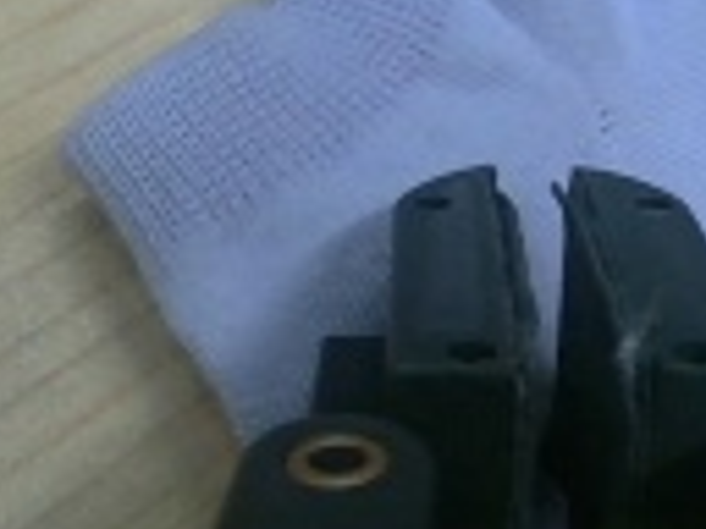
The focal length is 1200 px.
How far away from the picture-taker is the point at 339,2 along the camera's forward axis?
0.347ft

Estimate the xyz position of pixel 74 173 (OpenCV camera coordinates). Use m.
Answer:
(-0.026, -0.009, 0.115)

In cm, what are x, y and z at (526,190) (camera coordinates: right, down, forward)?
(1.5, -0.6, 10.3)

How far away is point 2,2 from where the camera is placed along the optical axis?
12.2cm

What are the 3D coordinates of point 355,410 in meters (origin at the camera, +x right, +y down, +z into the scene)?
(0.000, 0.009, 0.079)

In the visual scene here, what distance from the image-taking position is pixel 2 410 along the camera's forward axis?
0.344ft

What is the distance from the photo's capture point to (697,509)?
2.84 inches

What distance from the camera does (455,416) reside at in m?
0.07

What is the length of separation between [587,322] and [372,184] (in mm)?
24

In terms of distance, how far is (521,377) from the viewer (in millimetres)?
75

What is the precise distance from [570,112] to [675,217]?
0.76 inches

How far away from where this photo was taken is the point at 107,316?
0.358 feet

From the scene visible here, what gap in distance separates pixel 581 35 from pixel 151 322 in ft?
0.17

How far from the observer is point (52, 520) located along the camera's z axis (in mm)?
102

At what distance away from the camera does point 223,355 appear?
0.308ft

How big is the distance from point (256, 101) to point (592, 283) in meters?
0.03
